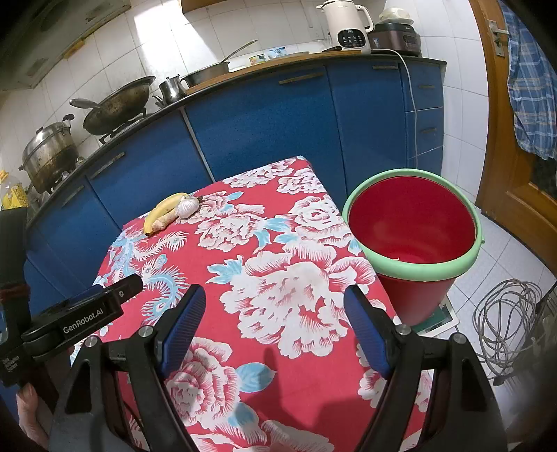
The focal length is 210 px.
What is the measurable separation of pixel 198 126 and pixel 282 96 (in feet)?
0.876

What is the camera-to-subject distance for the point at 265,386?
0.512ft

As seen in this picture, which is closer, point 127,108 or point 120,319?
point 120,319

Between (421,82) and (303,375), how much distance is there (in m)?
1.154

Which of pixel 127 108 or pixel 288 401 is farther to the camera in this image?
pixel 127 108

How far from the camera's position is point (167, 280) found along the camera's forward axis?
0.302m

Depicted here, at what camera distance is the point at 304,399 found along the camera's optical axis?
0.456ft

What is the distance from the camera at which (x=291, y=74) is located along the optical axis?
1.718ft

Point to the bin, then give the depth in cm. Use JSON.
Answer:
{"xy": [414, 222], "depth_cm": 39.8}

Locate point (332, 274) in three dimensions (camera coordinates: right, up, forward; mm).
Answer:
(63, -50, 232)

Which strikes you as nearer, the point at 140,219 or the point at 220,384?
the point at 220,384

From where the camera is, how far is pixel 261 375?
16.6cm

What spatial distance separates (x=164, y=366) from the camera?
0.059m

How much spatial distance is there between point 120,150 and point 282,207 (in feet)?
1.727

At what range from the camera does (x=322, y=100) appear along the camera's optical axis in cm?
60.0

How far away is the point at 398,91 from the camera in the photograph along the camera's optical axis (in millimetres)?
644

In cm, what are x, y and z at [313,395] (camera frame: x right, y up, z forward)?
(3.1, -14.1, 14.0)

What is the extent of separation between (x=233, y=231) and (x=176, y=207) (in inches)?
6.92
